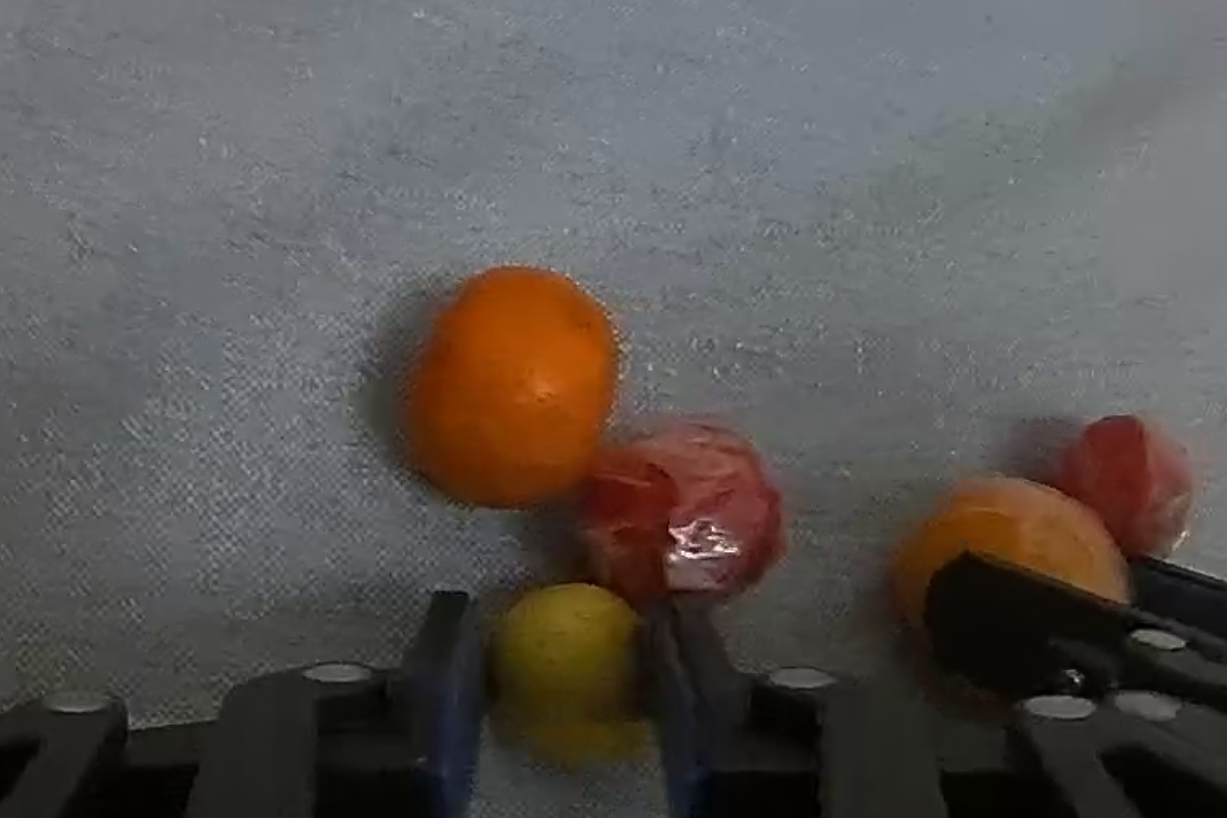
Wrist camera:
If a level laser beam moves downward across the image from its top, which of the red fruit located at <675, 509> or the small yellow-green round fruit located at <569, 691> does it cross first?

the red fruit

If the photo is revealed on screen with a downward wipe, which of the orange located at <514, 379> or the red fruit located at <675, 509> shows up first?

the orange

